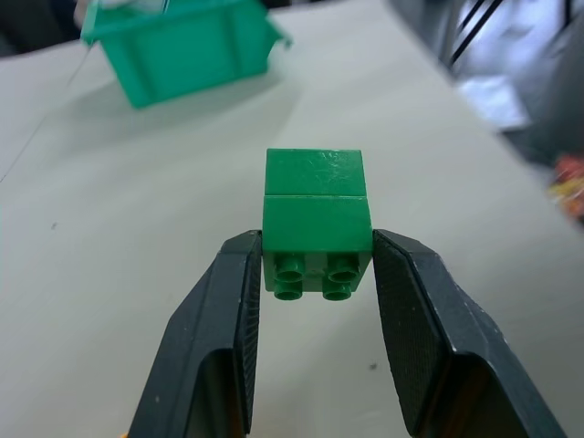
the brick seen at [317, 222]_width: 2.9 cm.
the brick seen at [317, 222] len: 4.3 cm.
